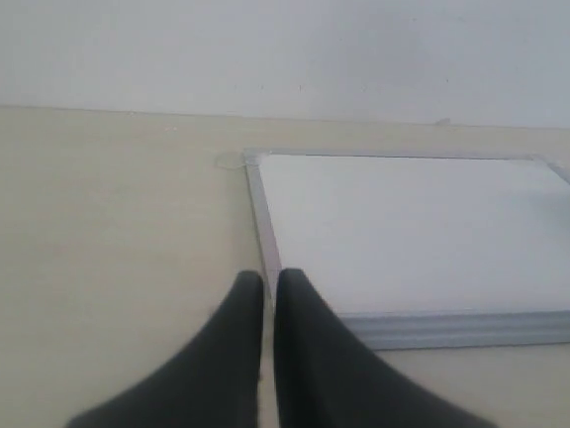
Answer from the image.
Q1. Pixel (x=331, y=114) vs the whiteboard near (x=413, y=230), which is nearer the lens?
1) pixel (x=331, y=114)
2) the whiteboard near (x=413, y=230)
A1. 2

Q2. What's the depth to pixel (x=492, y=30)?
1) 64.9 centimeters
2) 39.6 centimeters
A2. 1

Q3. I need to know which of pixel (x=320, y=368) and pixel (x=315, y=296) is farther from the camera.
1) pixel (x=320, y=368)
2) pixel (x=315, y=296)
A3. 2

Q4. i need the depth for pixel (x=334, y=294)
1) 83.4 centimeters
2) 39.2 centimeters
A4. 2

